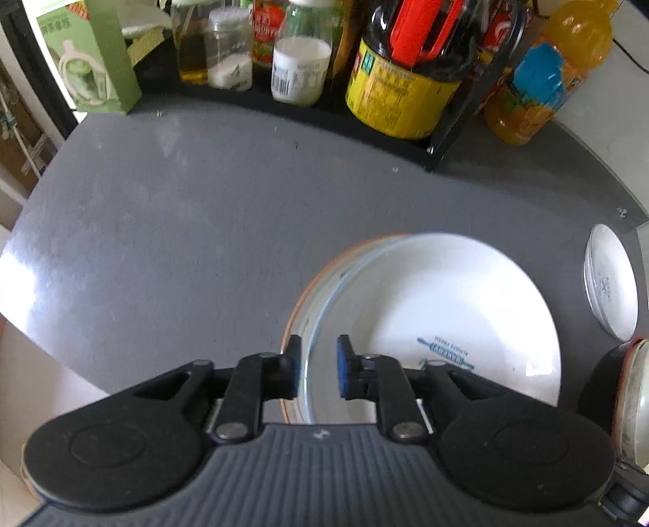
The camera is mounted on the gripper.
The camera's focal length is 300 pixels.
What's the depth of pixel (147, 86) in this frame? Answer: 27 centimeters
Depth of pixel (264, 126) from the viewer? Answer: 28 centimeters
Give the depth of pixel (312, 207) relative to the camera. Answer: 26 centimeters
Which is closer: pixel (343, 479), pixel (520, 165)? Answer: pixel (343, 479)
the depth at pixel (523, 217)? Answer: 30 centimeters
